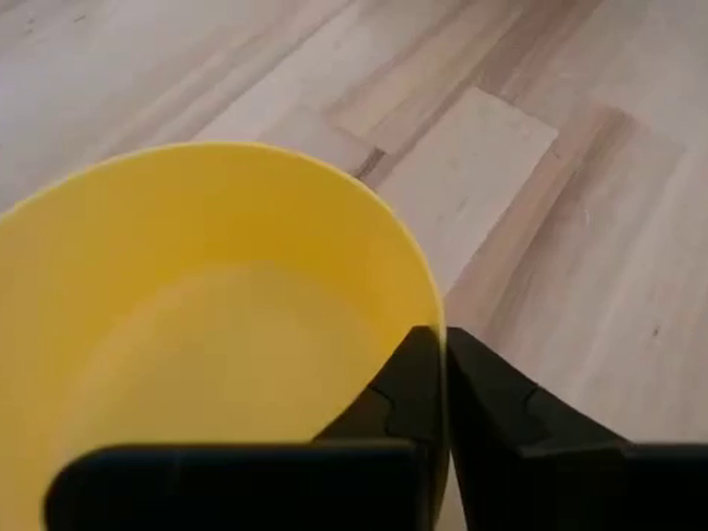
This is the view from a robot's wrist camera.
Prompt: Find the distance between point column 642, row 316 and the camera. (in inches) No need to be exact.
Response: 6 inches

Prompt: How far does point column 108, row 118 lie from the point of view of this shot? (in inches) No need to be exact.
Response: 7 inches

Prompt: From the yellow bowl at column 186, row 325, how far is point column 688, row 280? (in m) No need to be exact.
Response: 0.17 metres

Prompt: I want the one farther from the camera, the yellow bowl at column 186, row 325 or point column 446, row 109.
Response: Point column 446, row 109

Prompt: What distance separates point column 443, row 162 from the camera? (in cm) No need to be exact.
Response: 18 centimetres

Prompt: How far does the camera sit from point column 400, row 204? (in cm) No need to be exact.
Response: 17 centimetres

